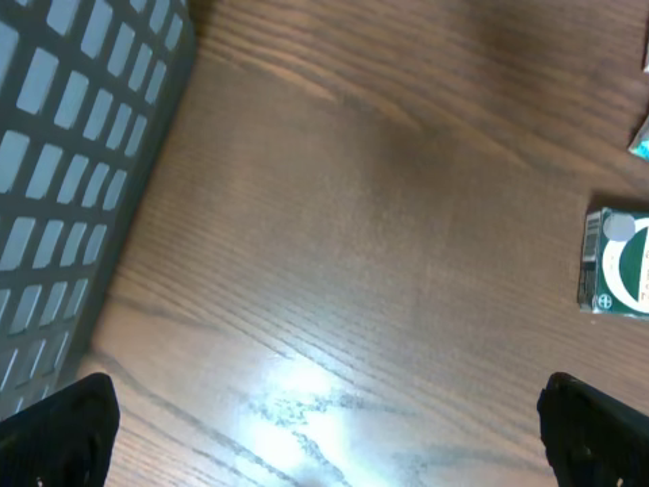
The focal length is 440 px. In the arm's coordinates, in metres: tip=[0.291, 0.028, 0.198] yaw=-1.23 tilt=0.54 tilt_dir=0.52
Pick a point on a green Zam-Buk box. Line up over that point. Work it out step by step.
Green Zam-Buk box: pixel (646, 250)
Spot straight below the gripper: (353, 317)
Error right in the image ~ 0.173 m
Error up in the image ~ 0.045 m
Image right, in the arm's axes = (cos(yaw), sin(yaw)) = (cos(-1.23), sin(-1.23)) = (0.334, -0.942)
Image up, in the arm's axes = (-sin(yaw), cos(yaw)) = (0.942, 0.334)
Move = error right * image right + error up * image up = 0.173 * (0.334, -0.942) + 0.045 * (0.942, 0.334) = (0.100, -0.148) m
New position = tip + move = (0.291, 0.028) + (0.100, -0.148) = (0.391, -0.120) m
Length of the move = sqrt(0.100**2 + (-0.148)**2) = 0.179 m
Lined up before the move (within 0.02 m)? 0.179 >= 0.02, so no
